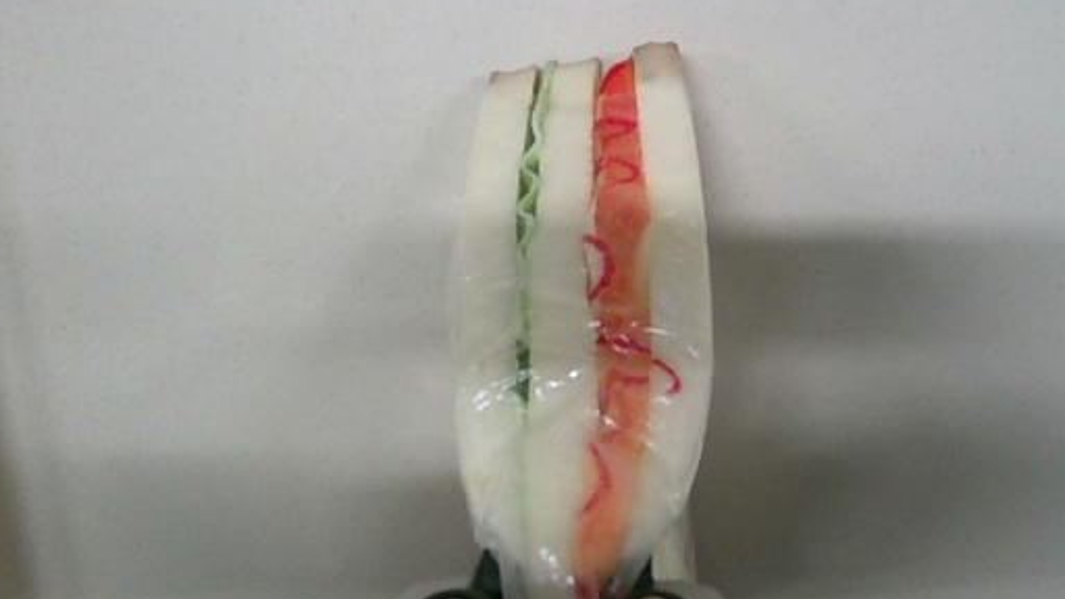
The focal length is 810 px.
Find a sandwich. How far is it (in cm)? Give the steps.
Location: (581, 381)
Opposite edges: (455, 373), (711, 369)
Apparent size = sqrt((711 - 455)**2 + (373 - 369)**2) = 256 px
Actual size ~ 4.7 cm
Depth = focal length * actual size / apparent size = 810 * 4.7 / 256 = 14.9 cm
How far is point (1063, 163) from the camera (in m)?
0.21
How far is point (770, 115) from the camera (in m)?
0.20
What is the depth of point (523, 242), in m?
0.16
